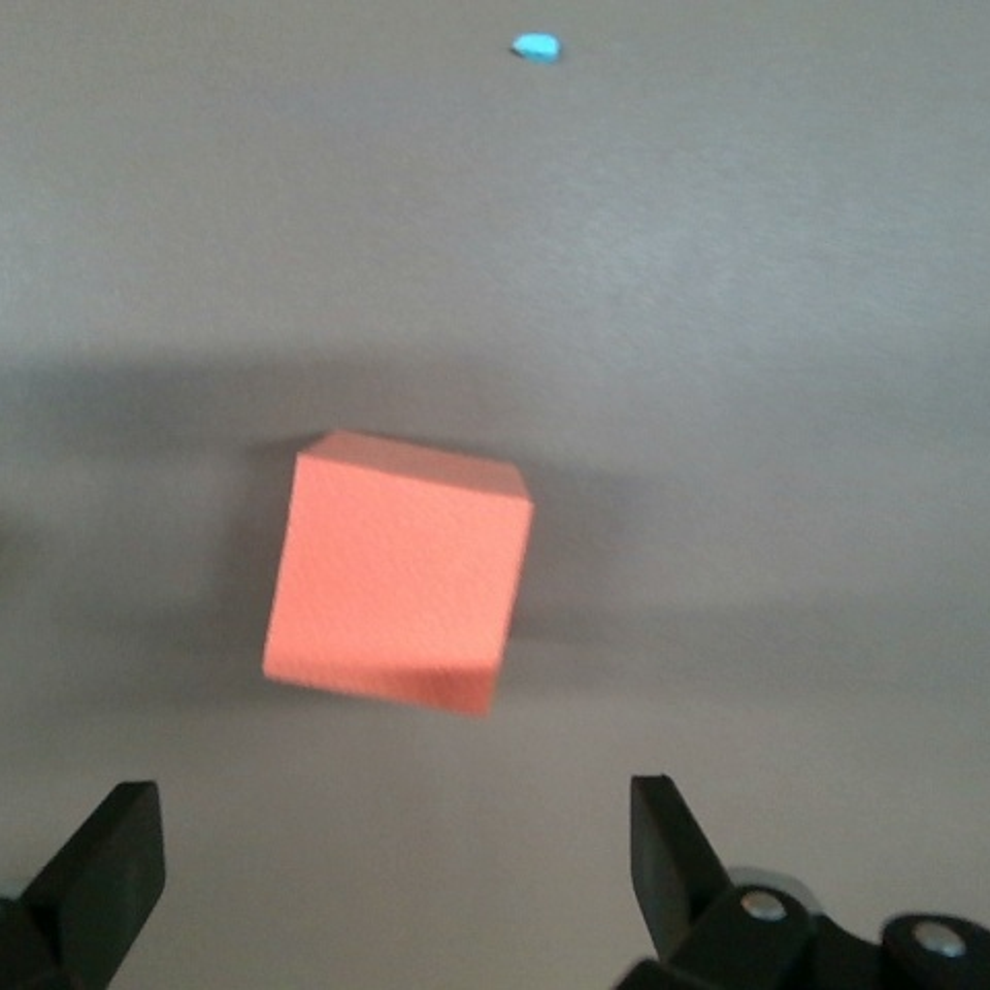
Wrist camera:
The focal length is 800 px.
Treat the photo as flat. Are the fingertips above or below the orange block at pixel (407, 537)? below
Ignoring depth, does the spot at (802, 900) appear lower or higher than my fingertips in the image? lower
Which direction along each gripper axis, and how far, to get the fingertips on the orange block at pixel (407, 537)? 0.1cm to the right; 4.7cm up; 3.4cm forward
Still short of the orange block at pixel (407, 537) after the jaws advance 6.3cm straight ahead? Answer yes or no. no
